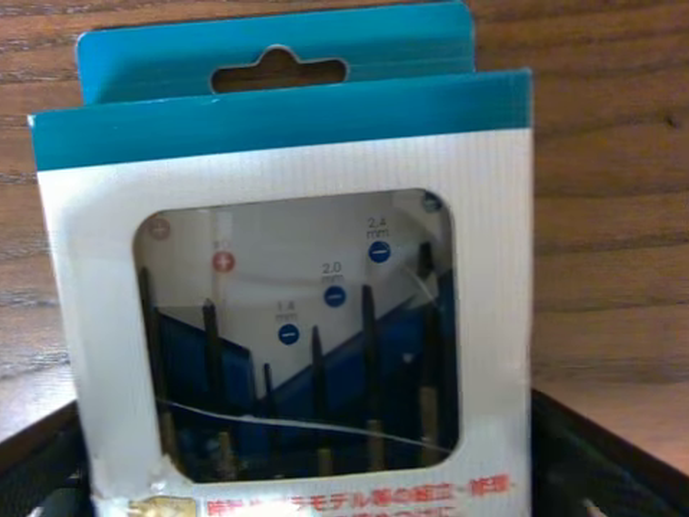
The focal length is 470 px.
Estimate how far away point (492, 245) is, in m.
0.070
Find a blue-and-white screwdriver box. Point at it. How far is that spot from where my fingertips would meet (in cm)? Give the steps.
Where the fingertips would meet: at (305, 428), depth: about 9.5 cm
Blue-and-white screwdriver box: at (289, 223), depth: about 7.3 cm
Forward = object depth - fingertip depth = 7.3 - 9.5 = -2.2 cm
Right of the fingertips: about -0.2 cm
Down from the fingertips: about -4.0 cm
Distance = sqrt(forward^2 + right^2 + down^2) = sqrt((-2.2)^2 + (-0.2)^2 + (-4.0)^2) = 4.6 cm
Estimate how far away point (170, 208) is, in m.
0.068
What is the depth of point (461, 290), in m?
0.071
